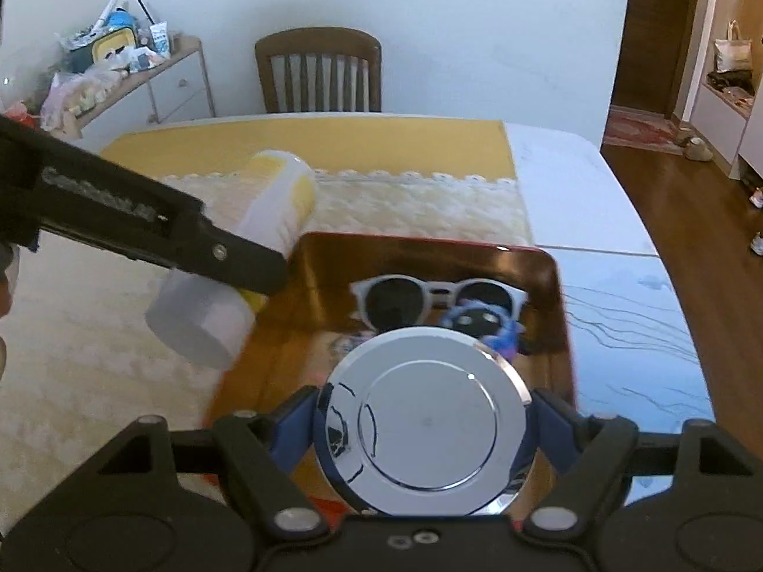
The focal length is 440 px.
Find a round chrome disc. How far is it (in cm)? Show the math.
Location: (425, 426)
Endpoints: (313, 421), (528, 421)
Apparent span = 528 - 313 = 215 px
True span: about 6.1 cm
Depth = focal length * true span / apparent span = 440 * 6.1 / 215 = 12.5 cm
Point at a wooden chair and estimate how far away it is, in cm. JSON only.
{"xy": [319, 69], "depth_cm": 111.3}
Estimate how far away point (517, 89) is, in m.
1.17
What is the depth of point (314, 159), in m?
0.49
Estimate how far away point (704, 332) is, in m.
1.25
